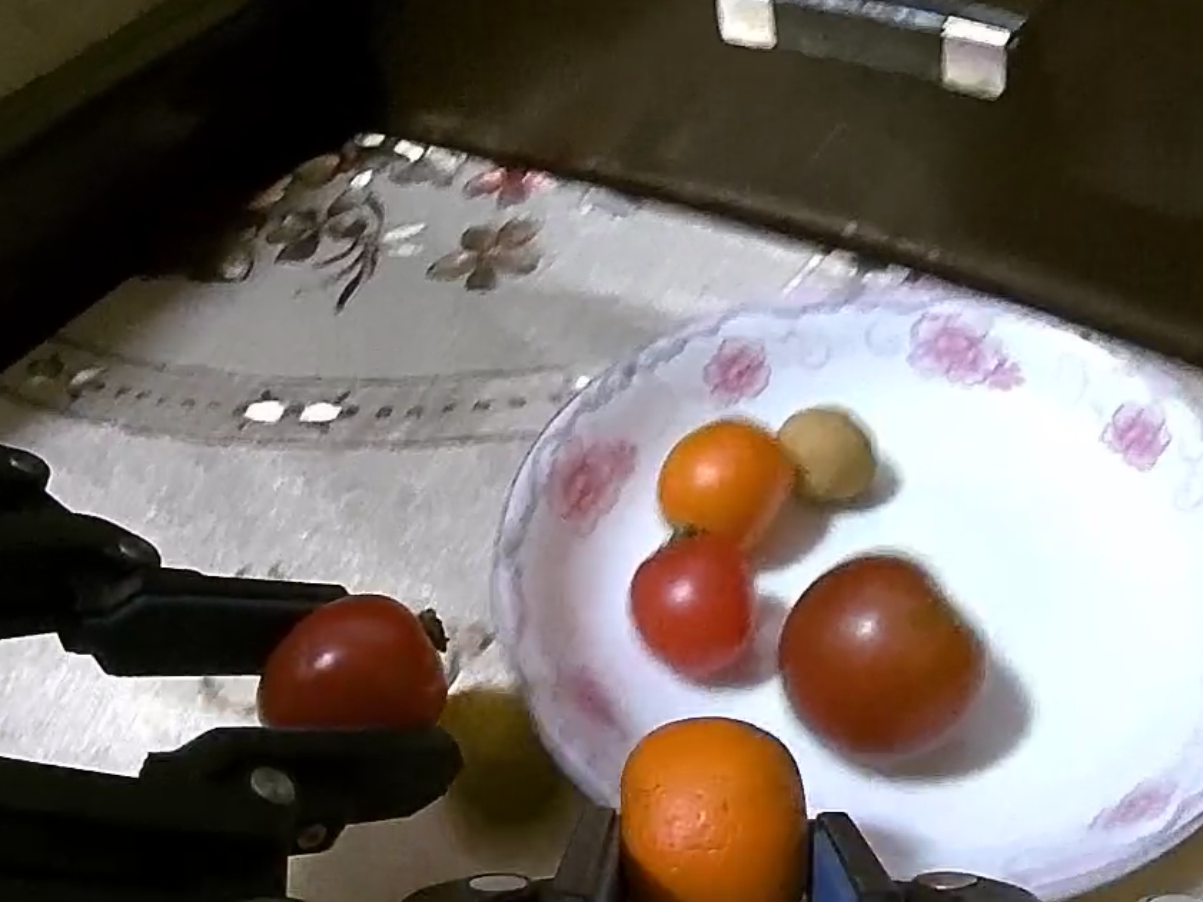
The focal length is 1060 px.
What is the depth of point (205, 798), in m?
0.115
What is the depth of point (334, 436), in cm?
29.9
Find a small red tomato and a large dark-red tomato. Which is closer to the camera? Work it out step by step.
Small red tomato: at (691, 606), depth ≈ 22.1 cm
Large dark-red tomato: at (879, 653), depth ≈ 19.5 cm
Compare the depths: 19.5 < 22.1
Closer to the camera: large dark-red tomato
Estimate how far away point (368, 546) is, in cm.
27.0
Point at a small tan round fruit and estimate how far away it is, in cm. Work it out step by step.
Location: (827, 455)
Edge pixels: (811, 407), (852, 505)
Size in the image = sqrt((852 - 811)^2 + (505 - 407)^2) = 106 px
Physical size ≈ 2.6 cm
Distance from the camera = focal length * physical size / size in the image = 1060 * 2.6 / 106 = 26.0 cm
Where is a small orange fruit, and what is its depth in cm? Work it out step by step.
Location: (721, 479)
Edge pixels: (671, 448), (777, 515)
Size in the image = sqrt((777 - 671)^2 + (515 - 448)^2) = 125 px
Physical size ≈ 2.9 cm
Distance from the camera = focal length * physical size / size in the image = 1060 * 2.9 / 125 = 24.6 cm
